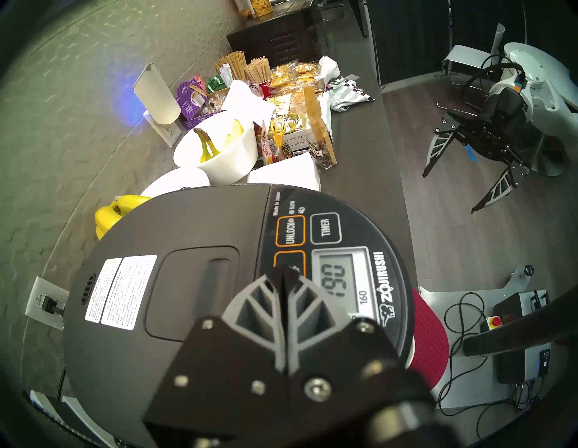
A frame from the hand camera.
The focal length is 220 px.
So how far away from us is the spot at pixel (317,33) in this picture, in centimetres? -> 76 centimetres
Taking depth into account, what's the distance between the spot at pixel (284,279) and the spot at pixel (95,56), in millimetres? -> 640 millimetres
